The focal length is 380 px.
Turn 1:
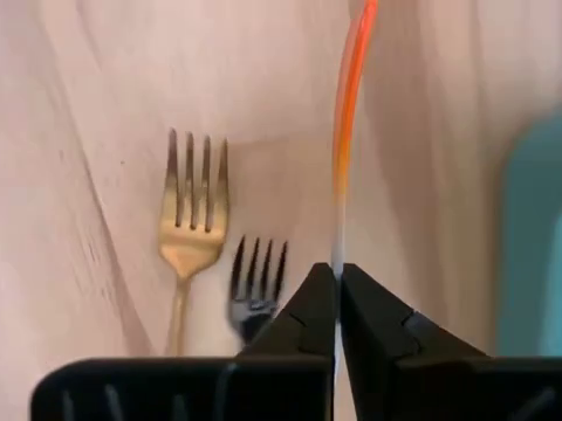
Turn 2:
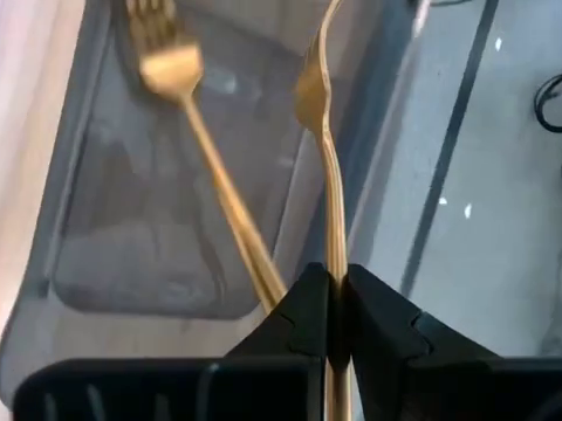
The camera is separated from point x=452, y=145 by 1.43 m.
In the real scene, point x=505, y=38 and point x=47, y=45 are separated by 1.77 m, point to point.
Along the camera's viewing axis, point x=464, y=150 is 1.46 m out.
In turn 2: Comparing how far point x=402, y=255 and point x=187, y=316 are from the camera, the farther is point x=402, y=255.
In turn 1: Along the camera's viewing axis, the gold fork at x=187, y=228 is 0.16 m out.
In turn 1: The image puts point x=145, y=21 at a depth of 0.14 m.
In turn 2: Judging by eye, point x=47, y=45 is 0.18 m from the camera.
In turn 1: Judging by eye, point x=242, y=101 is 0.15 m from the camera.
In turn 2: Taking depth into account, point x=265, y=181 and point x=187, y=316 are 0.09 m apart.
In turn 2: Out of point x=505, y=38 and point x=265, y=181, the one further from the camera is point x=505, y=38.
